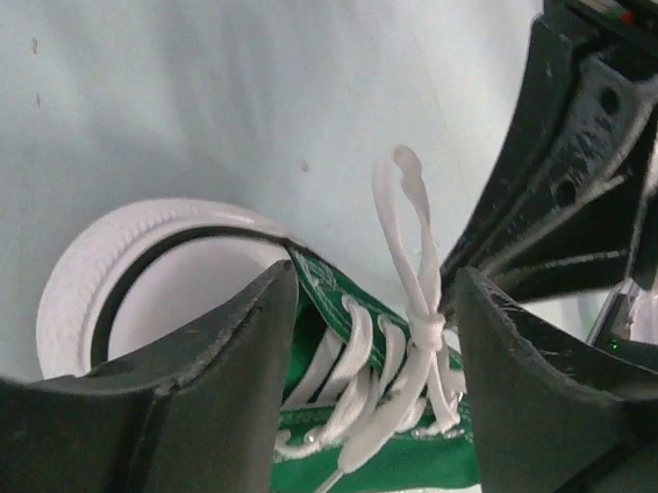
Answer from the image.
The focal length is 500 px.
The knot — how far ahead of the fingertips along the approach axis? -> approximately 0.005 m
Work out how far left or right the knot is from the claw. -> 0.020 m to the right
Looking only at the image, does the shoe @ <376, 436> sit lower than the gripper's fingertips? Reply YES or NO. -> YES
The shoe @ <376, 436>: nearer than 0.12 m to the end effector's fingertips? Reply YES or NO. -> YES
